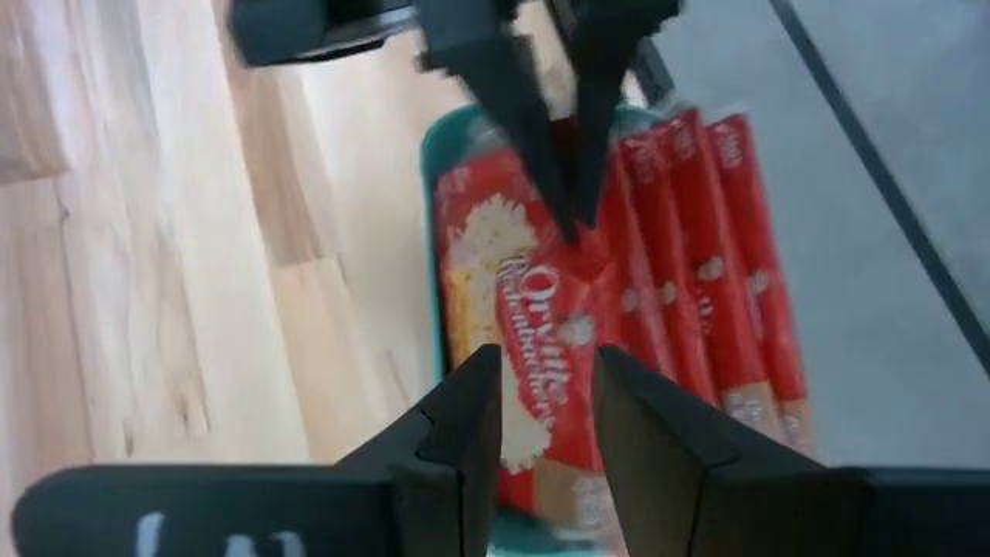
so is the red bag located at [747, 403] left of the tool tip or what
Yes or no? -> no
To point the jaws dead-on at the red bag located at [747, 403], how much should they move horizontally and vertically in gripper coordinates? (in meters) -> right by 0.086 m and down by 0.058 m
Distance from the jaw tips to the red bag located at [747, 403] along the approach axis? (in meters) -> approx. 0.071 m
